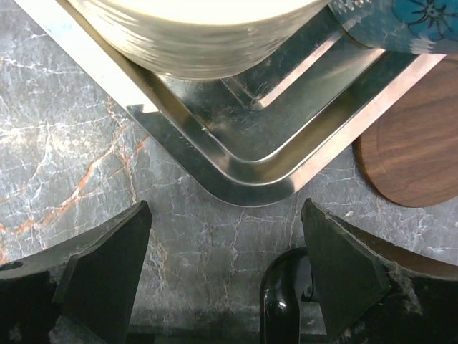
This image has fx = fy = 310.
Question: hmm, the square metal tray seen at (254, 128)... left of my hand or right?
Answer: right

